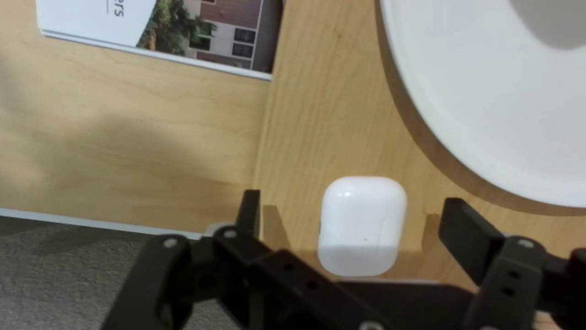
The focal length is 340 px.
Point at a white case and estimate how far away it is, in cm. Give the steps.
Position in the image: (363, 225)
Edges: (320, 222), (402, 230)
Apparent size = √((402 − 320)² + (230 − 222)²) = 82 px
Real size ≈ 4.2 cm
Depth = focal length × real size ÷ apparent size = 340 × 4.2 ÷ 82 = 17.4 cm
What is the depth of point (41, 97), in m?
0.19
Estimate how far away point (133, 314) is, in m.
0.08
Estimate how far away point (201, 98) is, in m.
0.20
